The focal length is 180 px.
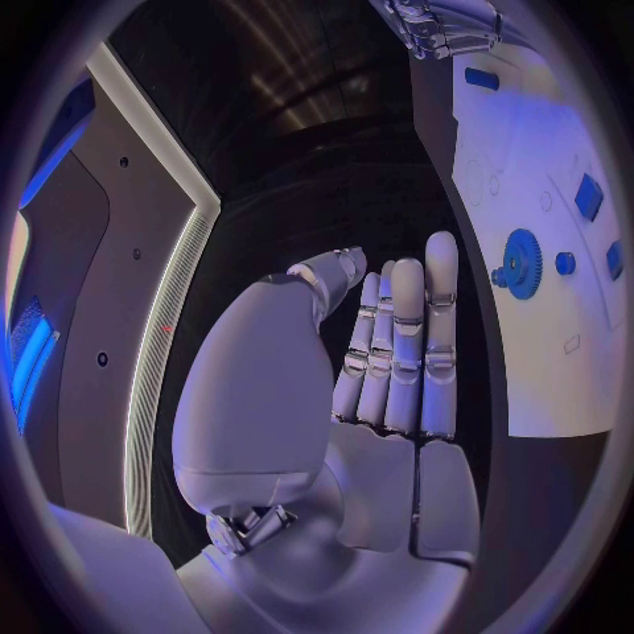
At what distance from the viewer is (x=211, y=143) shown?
3.920 feet

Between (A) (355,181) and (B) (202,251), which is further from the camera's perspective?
(B) (202,251)

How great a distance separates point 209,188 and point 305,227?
1423 millimetres

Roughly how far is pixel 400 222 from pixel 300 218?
569 mm

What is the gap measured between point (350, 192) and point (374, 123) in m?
0.52

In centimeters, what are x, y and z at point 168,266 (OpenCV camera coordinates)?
(-140.8, -38.6, 130.0)

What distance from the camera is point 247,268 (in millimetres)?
1089

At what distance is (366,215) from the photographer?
2.685ft

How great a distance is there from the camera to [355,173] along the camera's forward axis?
3.006 feet

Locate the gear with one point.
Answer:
(522, 262)

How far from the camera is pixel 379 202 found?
0.81 m

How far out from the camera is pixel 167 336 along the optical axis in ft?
4.25

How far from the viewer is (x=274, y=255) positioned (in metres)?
1.01

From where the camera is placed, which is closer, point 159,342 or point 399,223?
point 399,223

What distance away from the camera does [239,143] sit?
117.5cm

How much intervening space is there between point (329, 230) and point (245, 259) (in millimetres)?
605

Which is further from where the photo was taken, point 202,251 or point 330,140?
point 202,251

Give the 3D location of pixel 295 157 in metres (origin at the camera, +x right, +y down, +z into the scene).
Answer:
(-0.190, -1.012, 1.199)
